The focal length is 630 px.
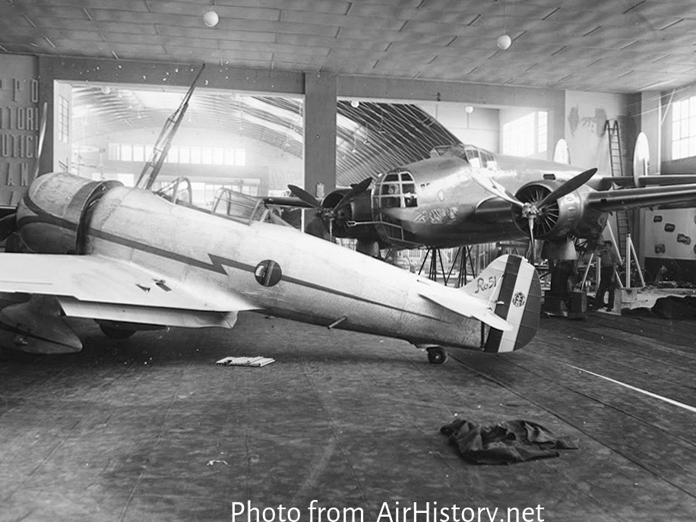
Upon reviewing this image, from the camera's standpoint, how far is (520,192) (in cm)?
1235

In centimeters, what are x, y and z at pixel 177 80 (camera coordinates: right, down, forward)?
(-460, -487, 1758)

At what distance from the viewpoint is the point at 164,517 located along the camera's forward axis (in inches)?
117

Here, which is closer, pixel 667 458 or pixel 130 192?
pixel 667 458

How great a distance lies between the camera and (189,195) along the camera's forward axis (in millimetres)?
7928

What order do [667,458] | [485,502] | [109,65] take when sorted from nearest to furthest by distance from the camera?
[485,502], [667,458], [109,65]

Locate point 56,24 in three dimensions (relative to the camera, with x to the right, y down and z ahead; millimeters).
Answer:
(-6389, -5194, 14465)

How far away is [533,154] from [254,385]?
66.3 ft

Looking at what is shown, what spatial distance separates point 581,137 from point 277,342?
14.5 m

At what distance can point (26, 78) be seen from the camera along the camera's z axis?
1698cm

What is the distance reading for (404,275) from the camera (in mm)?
6684

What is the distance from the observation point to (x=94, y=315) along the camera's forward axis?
6.41 meters

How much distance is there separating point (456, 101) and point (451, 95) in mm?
225

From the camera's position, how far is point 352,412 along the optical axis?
4950mm

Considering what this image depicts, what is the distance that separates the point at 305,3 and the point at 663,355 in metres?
9.44

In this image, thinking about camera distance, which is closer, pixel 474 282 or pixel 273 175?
pixel 474 282

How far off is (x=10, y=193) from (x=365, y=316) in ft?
44.0

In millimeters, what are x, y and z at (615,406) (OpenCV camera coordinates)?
(2231, 1213, 5136)

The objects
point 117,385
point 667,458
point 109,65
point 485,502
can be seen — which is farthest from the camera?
point 109,65

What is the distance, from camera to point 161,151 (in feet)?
36.6

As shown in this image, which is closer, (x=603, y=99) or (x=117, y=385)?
(x=117, y=385)

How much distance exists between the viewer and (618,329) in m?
10.1

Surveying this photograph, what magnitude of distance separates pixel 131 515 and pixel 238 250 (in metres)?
4.14
